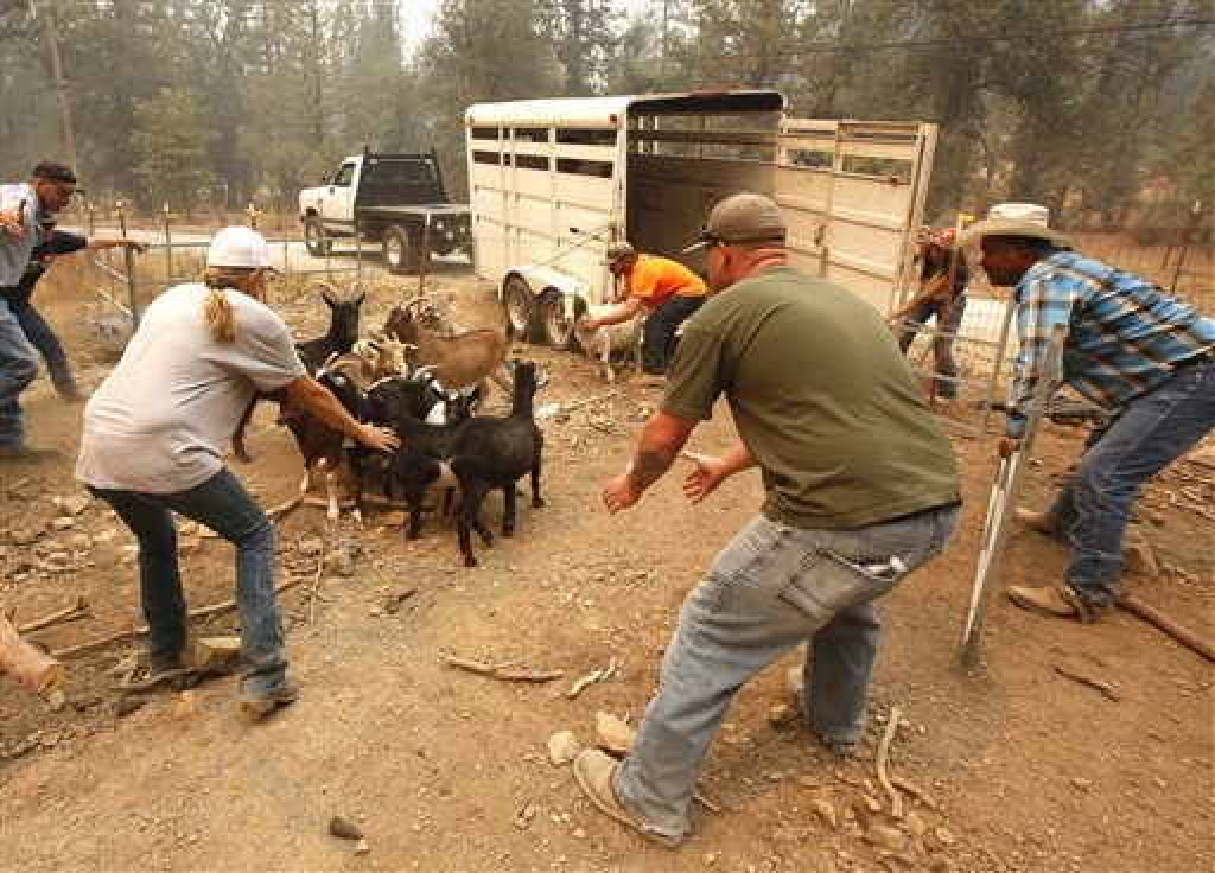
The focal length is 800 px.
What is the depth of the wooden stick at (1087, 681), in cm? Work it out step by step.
Edge pixels: (1054, 665), (1121, 698)
True span ≈ 35.6 cm
Span in the image = √((1121 - 1054)² + (698 - 665)²) = 75 px
Distance from the camera = focal length × true span / span in the image = 800 × 35.6 / 75 = 379.7 cm
